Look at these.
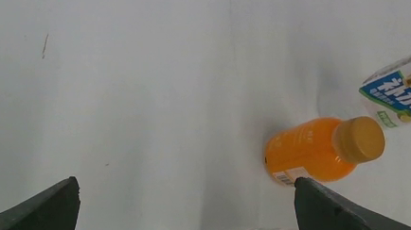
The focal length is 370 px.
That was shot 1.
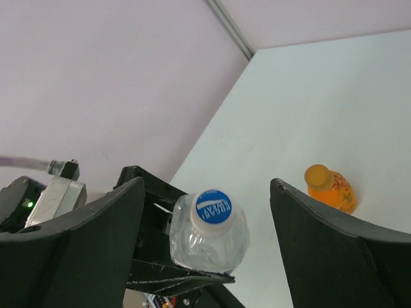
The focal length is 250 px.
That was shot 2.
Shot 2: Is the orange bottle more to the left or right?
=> Right
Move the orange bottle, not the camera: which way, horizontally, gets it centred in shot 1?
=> Left
